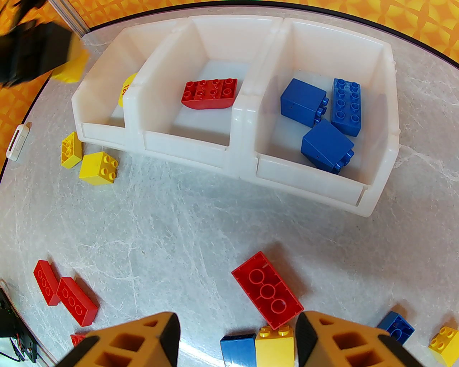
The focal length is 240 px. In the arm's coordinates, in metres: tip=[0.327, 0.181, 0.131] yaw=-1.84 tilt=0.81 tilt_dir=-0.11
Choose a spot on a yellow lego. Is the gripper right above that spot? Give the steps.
Yellow lego: at (274, 343)
Where the gripper would land: (256, 294)
Offset right in the picture ≈ 0.015 m
Offset up in the picture ≈ -0.043 m
Picture right, in the arm's axes = (cos(yaw), sin(yaw)) = (cos(-1.84), sin(-1.84)) = (-0.266, -0.964)
Picture up, in the arm's axes = (-sin(yaw), cos(yaw)) = (0.964, -0.266)
Move = offset right × picture right + offset up × picture up = 0.015 × (-0.266, -0.964) + (-0.043) × (0.964, -0.266) = (-0.045, -0.003) m
Target = tip + move = (0.327, 0.181) + (-0.045, -0.003) = (0.282, 0.178) m
Length of the move = √((-0.045)² + (-0.003)²) = 0.045 m
Lined up (within 0.02 m)? 0.045 ≥ 0.02, so no
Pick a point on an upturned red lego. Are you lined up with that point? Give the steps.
Upturned red lego: at (266, 294)
Where the gripper would land: (256, 294)
Offset right in the picture ≈ 0.009 m
Offset up in the picture ≈ -0.001 m
Picture right, in the arm's axes = (cos(yaw), sin(yaw)) = (cos(-1.84), sin(-1.84)) = (-0.266, -0.964)
Picture up, in the arm's axes = (-sin(yaw), cos(yaw)) = (0.964, -0.266)
Move = offset right × picture right + offset up × picture up = 0.009 × (-0.266, -0.964) + (-0.001) × (0.964, -0.266) = (-0.003, -0.008) m
Target = tip + move = (0.327, 0.181) + (-0.003, -0.008) = (0.324, 0.173) m
Length of the move = √((-0.003)² + (-0.008)²) = 0.009 m
Lined up (within 0.02 m)? 0.009 < 0.02, so yes
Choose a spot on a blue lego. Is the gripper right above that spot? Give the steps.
Blue lego: at (237, 351)
Where the gripper would land: (256, 294)
Offset right in the picture ≈ -0.018 m
Offset up in the picture ≈ -0.057 m
Picture right, in the arm's axes = (cos(yaw), sin(yaw)) = (cos(-1.84), sin(-1.84)) = (-0.266, -0.964)
Picture up, in the arm's axes = (-sin(yaw), cos(yaw)) = (0.964, -0.266)
Move = offset right × picture right + offset up × picture up = -0.018 × (-0.266, -0.964) + (-0.057) × (0.964, -0.266) = (-0.050, 0.033) m
Target = tip + move = (0.327, 0.181) + (-0.050, 0.033) = (0.277, 0.214) m
Length of the move = √((-0.050)² + 0.033²) = 0.060 m
Lined up (within 0.02 m)? 0.060 ≥ 0.02, so no
